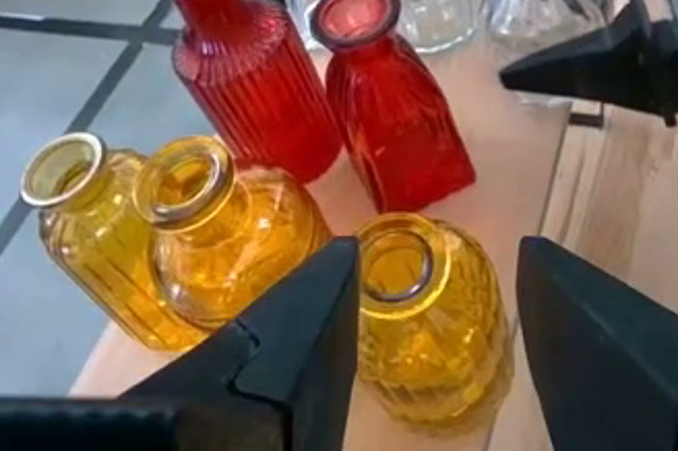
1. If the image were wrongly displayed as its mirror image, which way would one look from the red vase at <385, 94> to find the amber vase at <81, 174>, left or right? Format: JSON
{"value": "right"}
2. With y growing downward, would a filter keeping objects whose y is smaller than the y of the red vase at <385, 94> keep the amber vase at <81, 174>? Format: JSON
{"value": "no"}
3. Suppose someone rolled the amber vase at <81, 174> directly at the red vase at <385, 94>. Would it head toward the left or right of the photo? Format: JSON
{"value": "right"}
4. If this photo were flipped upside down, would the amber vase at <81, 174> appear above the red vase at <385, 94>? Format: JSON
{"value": "yes"}
